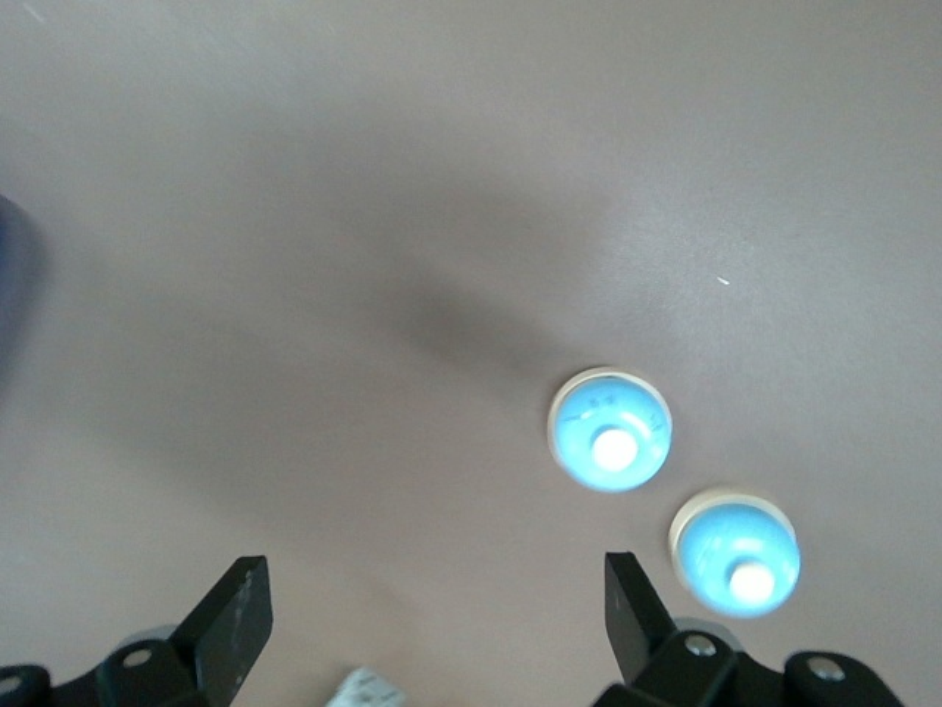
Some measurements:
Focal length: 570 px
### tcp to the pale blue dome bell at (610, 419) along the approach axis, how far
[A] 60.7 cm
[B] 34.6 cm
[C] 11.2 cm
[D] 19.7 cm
C

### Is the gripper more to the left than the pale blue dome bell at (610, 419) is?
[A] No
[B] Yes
B

